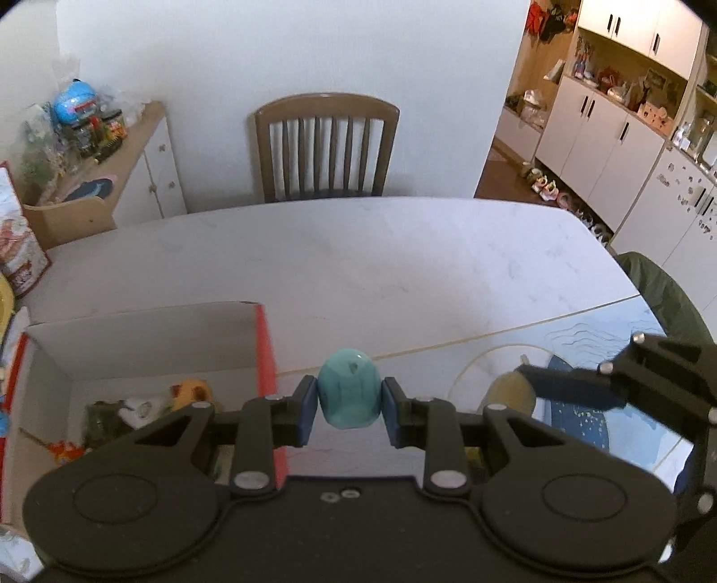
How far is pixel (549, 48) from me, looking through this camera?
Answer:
1404mm
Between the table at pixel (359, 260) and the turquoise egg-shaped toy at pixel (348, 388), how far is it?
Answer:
345mm
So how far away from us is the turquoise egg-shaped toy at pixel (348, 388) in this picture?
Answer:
130mm
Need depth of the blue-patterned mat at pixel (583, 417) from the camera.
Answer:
315mm
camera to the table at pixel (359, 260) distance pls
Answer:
462mm
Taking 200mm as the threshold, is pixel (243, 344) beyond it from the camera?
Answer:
yes
